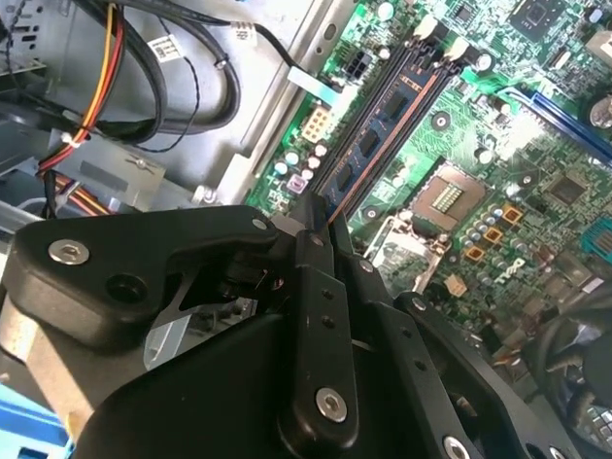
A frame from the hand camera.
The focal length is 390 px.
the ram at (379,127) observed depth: 9.3 inches
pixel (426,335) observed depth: 4.2 inches
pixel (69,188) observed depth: 8.6 inches
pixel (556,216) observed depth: 10.7 inches
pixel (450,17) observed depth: 8.3 inches
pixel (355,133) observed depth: 9.3 inches
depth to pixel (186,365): 2.6 inches
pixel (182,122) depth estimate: 9.6 inches
